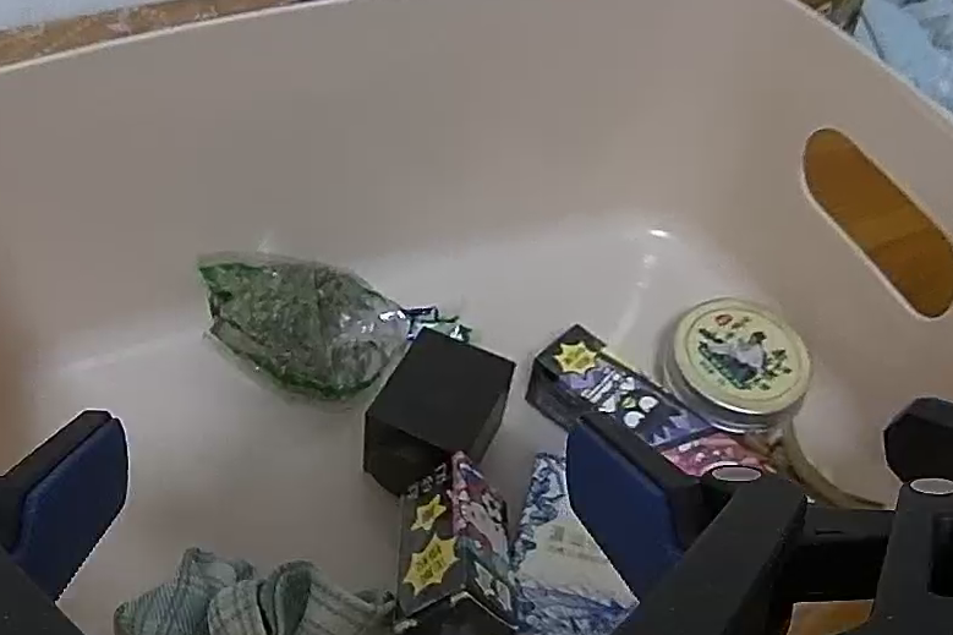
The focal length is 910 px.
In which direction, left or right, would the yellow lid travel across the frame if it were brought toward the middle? left
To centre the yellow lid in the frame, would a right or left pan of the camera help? right
